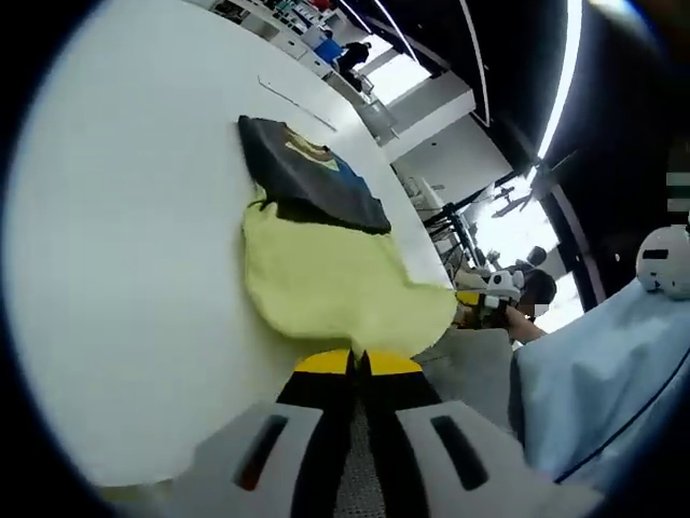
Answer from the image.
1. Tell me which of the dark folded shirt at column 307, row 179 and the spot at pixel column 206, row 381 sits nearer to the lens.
spot at pixel column 206, row 381
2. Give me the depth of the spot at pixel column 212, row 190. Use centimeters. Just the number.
18.8
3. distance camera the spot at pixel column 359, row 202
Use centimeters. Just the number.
40.3
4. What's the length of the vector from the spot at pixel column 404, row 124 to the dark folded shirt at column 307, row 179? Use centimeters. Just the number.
441.1
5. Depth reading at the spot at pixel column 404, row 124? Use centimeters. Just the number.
385.0
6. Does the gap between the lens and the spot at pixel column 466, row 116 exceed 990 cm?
no
